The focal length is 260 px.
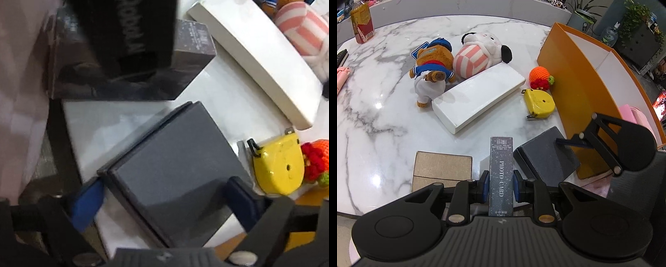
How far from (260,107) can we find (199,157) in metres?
0.109

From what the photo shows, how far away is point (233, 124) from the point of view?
0.703 ft

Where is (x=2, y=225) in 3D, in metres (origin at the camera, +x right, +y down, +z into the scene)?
(-0.048, 0.028, 0.065)

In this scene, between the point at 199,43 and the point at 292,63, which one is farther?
the point at 292,63

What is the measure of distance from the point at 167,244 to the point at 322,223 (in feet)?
0.304

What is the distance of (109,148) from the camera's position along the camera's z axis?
0.172 meters

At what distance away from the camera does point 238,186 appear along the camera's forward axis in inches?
4.90

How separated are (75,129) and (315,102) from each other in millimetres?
219

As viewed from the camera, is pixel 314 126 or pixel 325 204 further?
pixel 314 126

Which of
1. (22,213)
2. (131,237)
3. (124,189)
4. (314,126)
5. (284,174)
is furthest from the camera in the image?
(314,126)

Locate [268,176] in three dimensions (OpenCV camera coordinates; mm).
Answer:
(83, 36, 199)

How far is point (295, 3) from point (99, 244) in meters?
0.272

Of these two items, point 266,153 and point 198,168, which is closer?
point 198,168

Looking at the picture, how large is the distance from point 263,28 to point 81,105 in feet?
0.556

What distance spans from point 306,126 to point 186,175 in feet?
0.487

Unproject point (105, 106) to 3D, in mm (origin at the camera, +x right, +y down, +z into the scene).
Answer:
(-40, -18, 174)

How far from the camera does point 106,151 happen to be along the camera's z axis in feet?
0.559

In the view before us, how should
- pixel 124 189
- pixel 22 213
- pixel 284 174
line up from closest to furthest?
pixel 22 213 < pixel 124 189 < pixel 284 174

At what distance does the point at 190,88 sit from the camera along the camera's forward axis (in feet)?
0.663

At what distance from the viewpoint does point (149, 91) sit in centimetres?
17.2

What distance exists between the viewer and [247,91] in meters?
0.227

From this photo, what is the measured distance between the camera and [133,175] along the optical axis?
135 millimetres

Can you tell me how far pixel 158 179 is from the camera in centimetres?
14.1
